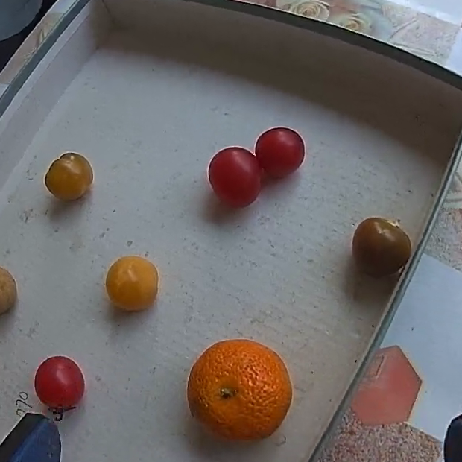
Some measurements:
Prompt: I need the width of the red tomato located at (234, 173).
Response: ~2.1 centimetres

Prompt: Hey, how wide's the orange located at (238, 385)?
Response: ~3.5 centimetres

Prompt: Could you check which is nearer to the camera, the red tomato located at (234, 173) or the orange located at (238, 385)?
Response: the orange

